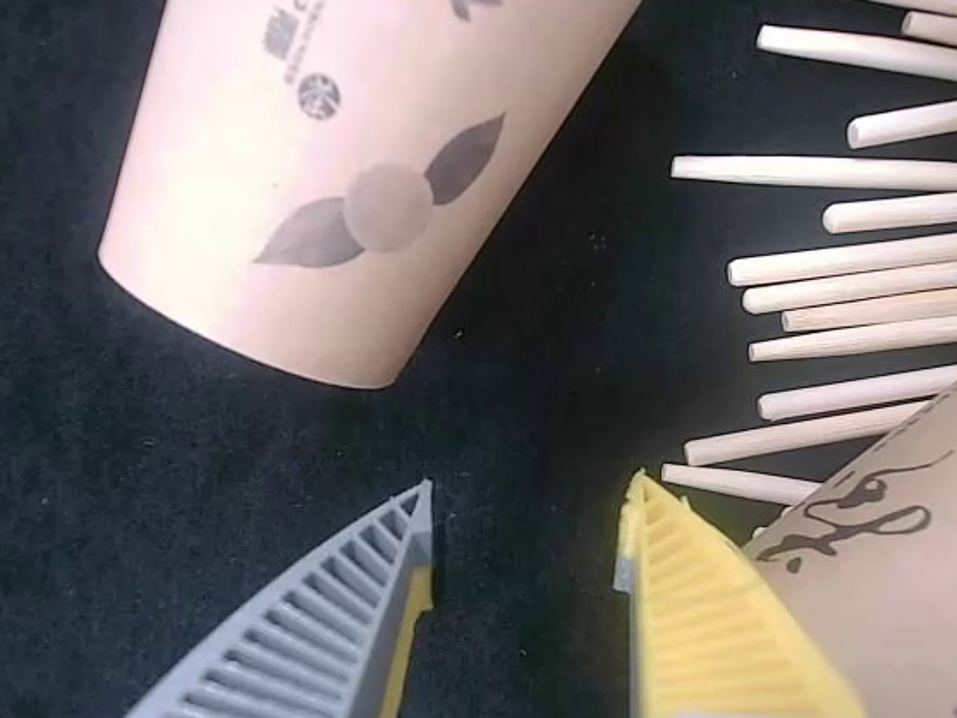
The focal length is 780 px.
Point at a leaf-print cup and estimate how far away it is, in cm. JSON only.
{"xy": [358, 177], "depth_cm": 10.9}
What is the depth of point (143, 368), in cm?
16.7
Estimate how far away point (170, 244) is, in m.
0.112
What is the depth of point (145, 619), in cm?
17.0
